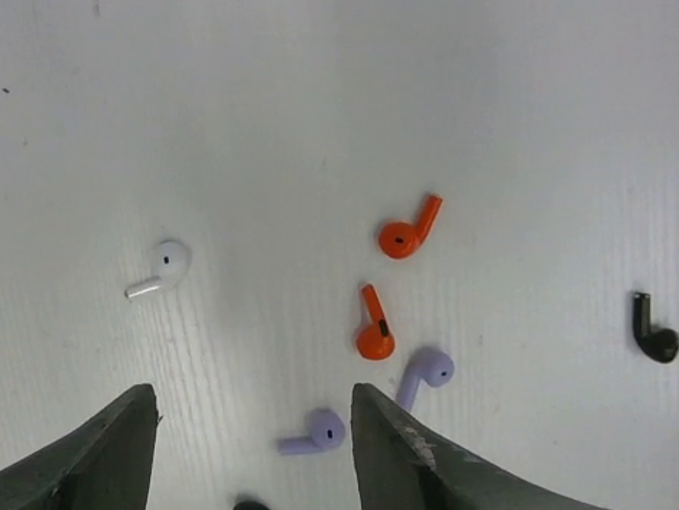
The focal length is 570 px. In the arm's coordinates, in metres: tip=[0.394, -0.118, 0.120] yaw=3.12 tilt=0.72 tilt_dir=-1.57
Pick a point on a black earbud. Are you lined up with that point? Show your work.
Black earbud: pixel (658, 344)
Where the gripper would land, going straight down: (258, 329)
Offset right in the image ≈ 0.175 m
Offset up in the image ≈ -0.007 m
Image right, in the arm's axes = (cos(yaw), sin(yaw)) = (cos(3.12), sin(3.12)) = (-1.000, 0.022)
Image up, in the arm's axes = (-sin(yaw), cos(yaw)) = (-0.022, -1.000)
Move = offset right × image right + offset up × image up = 0.175 × (-1.000, 0.022) + (-0.007) × (-0.022, -1.000) = (-0.175, 0.011) m
Goal = tip + move = (0.394, -0.118) + (-0.175, 0.011) = (0.219, -0.107) m
Distance to move = √((-0.175)² + 0.011²) = 0.175 m
Lined up (within 0.02 m)? 0.175 ≥ 0.02, so no
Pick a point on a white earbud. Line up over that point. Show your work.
White earbud: pixel (172, 255)
Where the gripper would land, going straight down: (258, 329)
Offset right in the image ≈ -0.036 m
Offset up in the image ≈ 0.033 m
Image right, in the arm's axes = (cos(yaw), sin(yaw)) = (cos(3.12), sin(3.12)) = (-1.000, 0.022)
Image up, in the arm's axes = (-sin(yaw), cos(yaw)) = (-0.022, -1.000)
Move = offset right × image right + offset up × image up = -0.036 × (-1.000, 0.022) + 0.033 × (-0.022, -1.000) = (0.035, -0.034) m
Goal = tip + move = (0.394, -0.118) + (0.035, -0.034) = (0.429, -0.152) m
Distance to move = √(0.035² + (-0.034)²) = 0.049 m
Already lined up (within 0.02 m)? 0.049 ≥ 0.02, so no
